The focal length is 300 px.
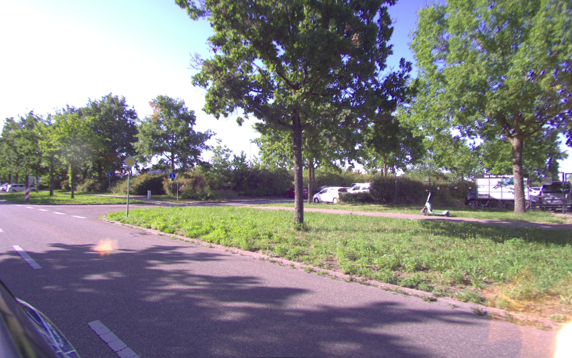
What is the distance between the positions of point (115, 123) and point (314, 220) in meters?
41.4

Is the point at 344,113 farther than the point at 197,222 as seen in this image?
No

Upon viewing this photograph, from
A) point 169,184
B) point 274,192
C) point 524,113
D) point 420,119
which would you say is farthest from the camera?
point 274,192

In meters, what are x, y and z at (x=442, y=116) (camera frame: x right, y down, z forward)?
(7.51, -2.79, 13.88)

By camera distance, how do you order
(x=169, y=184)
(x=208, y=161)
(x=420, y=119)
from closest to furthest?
1. (x=420, y=119)
2. (x=169, y=184)
3. (x=208, y=161)

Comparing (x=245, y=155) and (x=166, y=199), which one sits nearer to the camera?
(x=166, y=199)

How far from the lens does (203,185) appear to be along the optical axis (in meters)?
32.2

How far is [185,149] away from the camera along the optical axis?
28.9m

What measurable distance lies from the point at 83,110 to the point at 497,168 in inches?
2491

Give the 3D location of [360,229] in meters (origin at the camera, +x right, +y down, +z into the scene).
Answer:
(2.58, 1.65, 9.79)

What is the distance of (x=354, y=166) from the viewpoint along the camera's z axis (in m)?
19.3

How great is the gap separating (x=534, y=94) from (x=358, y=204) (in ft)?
41.0

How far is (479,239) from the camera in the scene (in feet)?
26.5

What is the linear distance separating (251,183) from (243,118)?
86.7 ft

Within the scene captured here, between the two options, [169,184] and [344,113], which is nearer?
[344,113]

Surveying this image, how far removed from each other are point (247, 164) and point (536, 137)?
2874 centimetres

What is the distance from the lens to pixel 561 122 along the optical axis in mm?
14091

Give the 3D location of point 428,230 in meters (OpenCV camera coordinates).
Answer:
(4.70, 1.63, 9.48)

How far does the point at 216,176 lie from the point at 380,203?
21.8 metres

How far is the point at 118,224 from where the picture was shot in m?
12.1

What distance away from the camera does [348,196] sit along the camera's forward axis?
23.2 metres

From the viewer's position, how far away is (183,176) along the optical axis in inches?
1277

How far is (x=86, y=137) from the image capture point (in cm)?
2836
